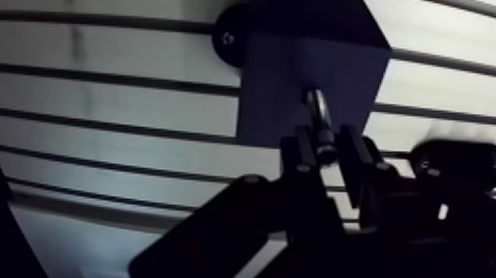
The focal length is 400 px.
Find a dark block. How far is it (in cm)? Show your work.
Location: (316, 46)
Edge pixels: (244, 63), (380, 81)
Apparent span = sqrt((380 - 244)^2 + (81 - 63)^2) = 137 px
Actual span ≈ 7.3 cm
Distance = focal length * actual span / apparent span = 400 * 7.3 / 137 = 21.3 cm
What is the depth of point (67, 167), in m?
0.352
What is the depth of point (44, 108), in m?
0.308
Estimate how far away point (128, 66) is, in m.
0.283
